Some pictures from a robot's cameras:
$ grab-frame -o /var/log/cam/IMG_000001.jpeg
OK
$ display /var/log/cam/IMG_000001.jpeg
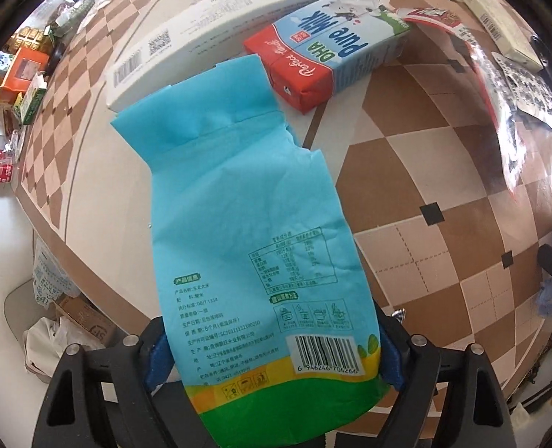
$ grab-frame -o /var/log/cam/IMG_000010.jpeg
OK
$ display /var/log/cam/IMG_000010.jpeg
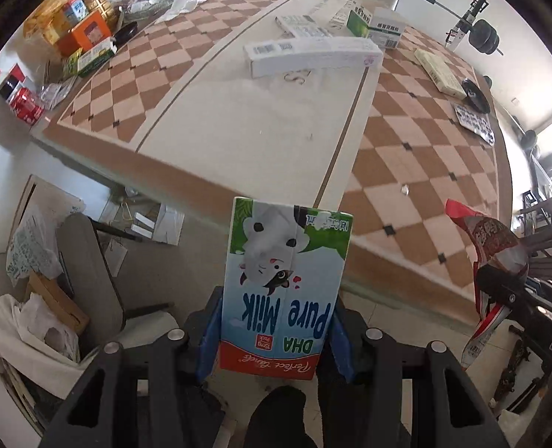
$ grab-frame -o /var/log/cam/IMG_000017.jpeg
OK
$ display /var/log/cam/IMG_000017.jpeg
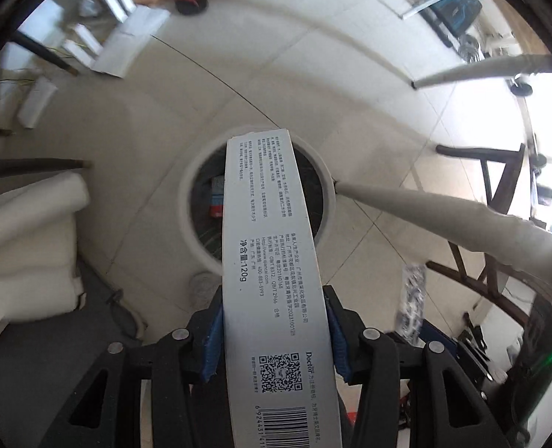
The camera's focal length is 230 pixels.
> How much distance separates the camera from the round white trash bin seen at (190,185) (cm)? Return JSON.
{"result_cm": 31.1}
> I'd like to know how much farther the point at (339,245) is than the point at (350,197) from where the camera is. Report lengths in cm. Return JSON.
{"result_cm": 12.2}
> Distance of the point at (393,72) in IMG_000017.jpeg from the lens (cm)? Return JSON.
{"result_cm": 63.0}
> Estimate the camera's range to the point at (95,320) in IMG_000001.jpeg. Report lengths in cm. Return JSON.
{"result_cm": 46.5}
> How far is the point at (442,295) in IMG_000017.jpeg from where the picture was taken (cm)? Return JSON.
{"result_cm": 97.4}
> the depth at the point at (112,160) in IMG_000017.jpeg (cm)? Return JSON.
{"result_cm": 48.4}
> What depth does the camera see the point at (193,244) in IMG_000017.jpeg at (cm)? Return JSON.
{"result_cm": 33.1}
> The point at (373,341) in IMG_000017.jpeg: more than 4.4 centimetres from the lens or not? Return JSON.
{"result": true}
